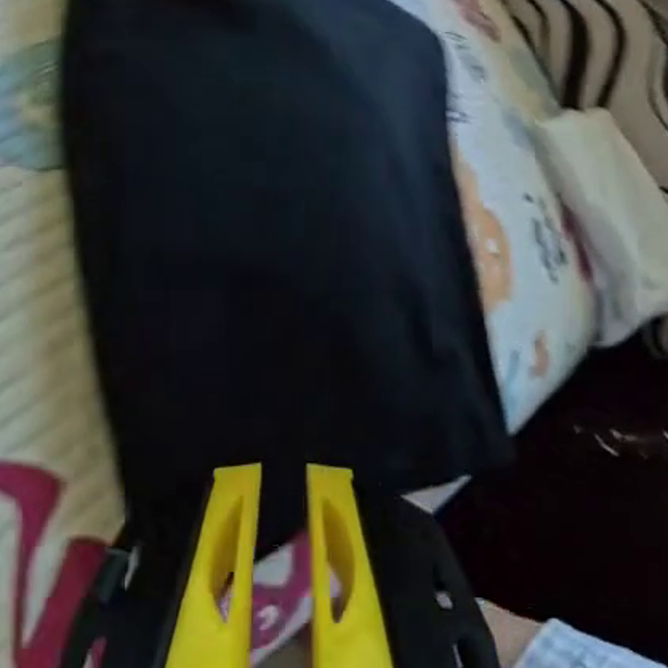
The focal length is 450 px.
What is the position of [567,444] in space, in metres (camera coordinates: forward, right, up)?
(0.526, 0.303, -0.125)

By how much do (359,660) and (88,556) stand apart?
14.2 centimetres

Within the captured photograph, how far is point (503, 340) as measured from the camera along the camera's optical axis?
372mm

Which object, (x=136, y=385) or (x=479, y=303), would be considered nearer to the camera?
(x=136, y=385)

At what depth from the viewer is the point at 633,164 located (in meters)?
0.525

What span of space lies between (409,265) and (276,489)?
0.151m

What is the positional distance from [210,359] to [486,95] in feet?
1.372

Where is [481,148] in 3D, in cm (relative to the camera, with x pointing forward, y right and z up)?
(40.5, 13.7, 17.8)

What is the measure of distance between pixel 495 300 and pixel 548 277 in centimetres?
12.2

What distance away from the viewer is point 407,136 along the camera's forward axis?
306mm

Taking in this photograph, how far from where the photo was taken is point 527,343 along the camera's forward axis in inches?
15.82

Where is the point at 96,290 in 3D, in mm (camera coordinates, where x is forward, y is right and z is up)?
(169, -95, 22)

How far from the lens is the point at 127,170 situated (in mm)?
175

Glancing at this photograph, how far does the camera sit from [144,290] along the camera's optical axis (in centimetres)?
17.8

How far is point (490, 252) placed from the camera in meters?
0.379

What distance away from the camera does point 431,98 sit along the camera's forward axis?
0.349 metres

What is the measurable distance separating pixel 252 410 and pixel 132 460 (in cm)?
5.9

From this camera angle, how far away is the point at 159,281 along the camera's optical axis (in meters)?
0.181

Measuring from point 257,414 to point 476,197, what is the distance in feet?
0.935
